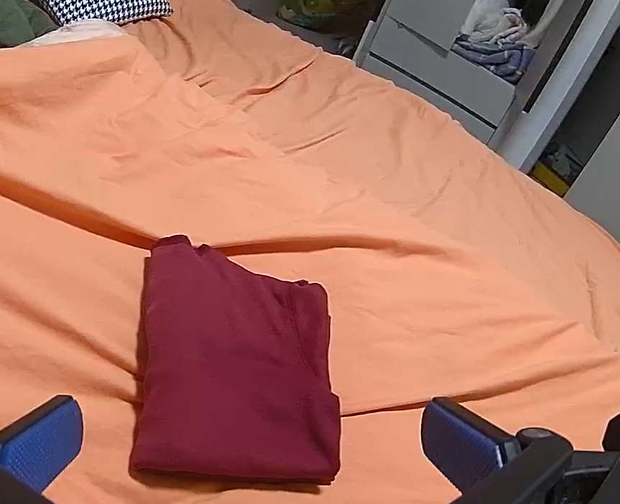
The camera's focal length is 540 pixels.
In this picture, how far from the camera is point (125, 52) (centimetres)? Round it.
84 cm or so.
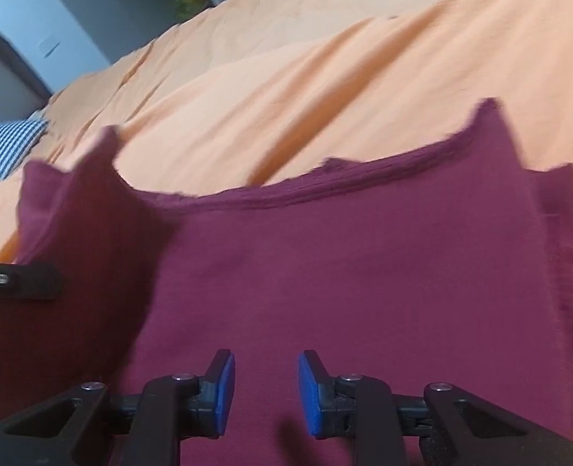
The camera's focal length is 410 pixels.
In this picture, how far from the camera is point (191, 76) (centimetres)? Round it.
96 cm or so.
